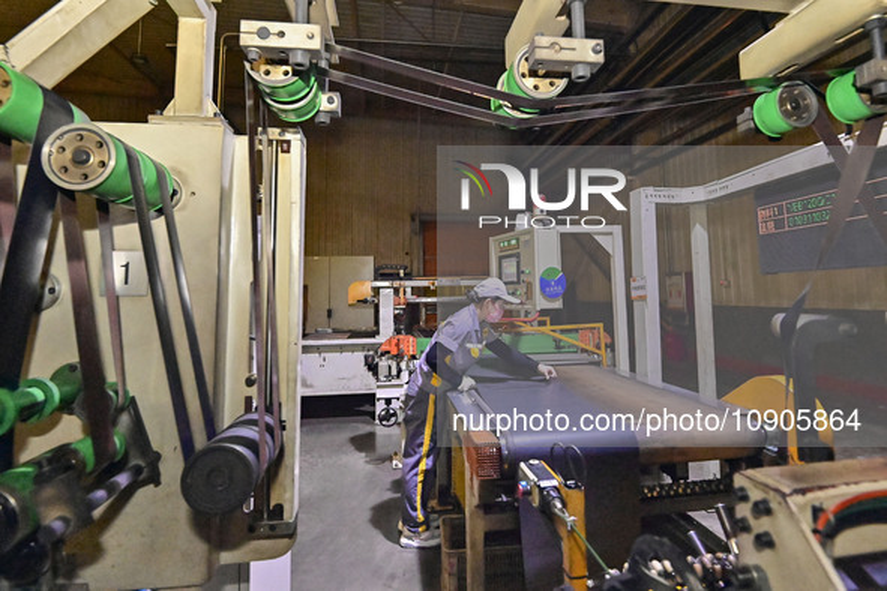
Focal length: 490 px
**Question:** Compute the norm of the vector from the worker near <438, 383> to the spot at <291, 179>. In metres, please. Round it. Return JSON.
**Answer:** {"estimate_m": 1.9}

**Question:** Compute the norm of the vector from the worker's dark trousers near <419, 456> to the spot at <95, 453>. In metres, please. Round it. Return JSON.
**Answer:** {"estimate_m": 2.1}

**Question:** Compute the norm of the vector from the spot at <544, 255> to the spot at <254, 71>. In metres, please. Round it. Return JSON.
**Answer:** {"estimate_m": 2.8}

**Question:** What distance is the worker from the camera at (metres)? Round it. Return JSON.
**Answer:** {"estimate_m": 3.0}

